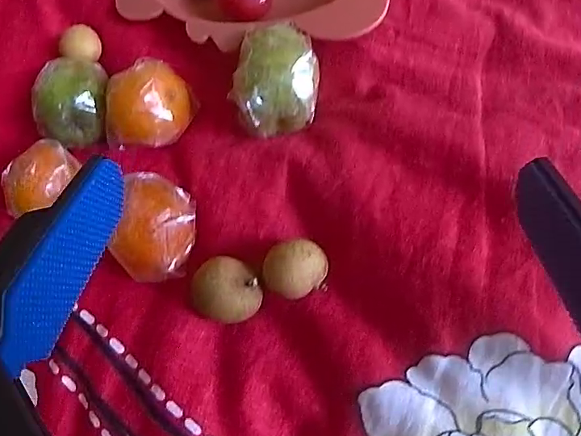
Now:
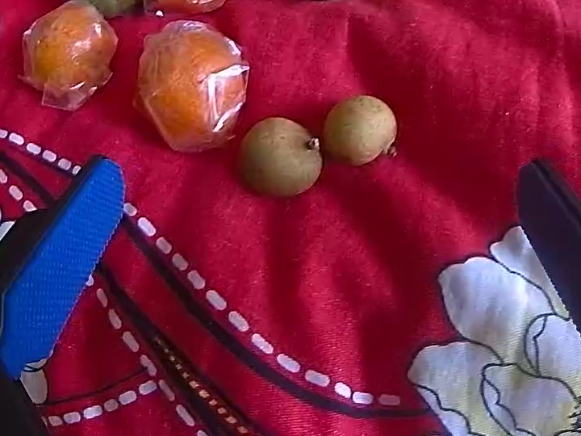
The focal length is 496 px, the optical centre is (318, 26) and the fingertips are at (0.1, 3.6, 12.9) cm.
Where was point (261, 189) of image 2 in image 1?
[211, 316]
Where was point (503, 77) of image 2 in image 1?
[424, 222]
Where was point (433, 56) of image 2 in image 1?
[360, 203]
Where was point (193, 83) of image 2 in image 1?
[147, 231]
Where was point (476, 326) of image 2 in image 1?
out of view
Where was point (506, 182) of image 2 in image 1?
[421, 317]
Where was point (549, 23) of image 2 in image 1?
[473, 165]
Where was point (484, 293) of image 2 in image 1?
[396, 411]
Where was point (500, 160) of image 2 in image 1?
[416, 297]
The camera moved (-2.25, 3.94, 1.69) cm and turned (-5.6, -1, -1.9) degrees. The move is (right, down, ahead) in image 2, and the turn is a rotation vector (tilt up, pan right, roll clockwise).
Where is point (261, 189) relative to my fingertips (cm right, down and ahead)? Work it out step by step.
In image 1: (211, 316)
Lens distortion: too large to triangulate
Depth by eye ≈ 15.1 cm
Right of the camera ≈ -1.8 cm
Down from the camera ≈ 5.2 cm
From the fingertips = (right, down, depth) - fingertips = (-1.8, 5.2, 15.1) - (0.1, 3.6, 12.9) = (-1.9, 1.6, 2.2) cm
Between the fingers? no
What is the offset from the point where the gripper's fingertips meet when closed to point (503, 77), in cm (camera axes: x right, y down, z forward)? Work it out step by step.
In image 1: (424, 222)
Lens distortion: too large to triangulate
Depth by eye ≈ 15.8 cm
Right of the camera ≈ 6.2 cm
Down from the camera ≈ 1.7 cm
From the fingertips = (right, down, depth) - fingertips = (6.2, 1.7, 15.8) - (0.1, 3.6, 12.9) = (6.1, -1.9, 2.9) cm
Between the fingers? no
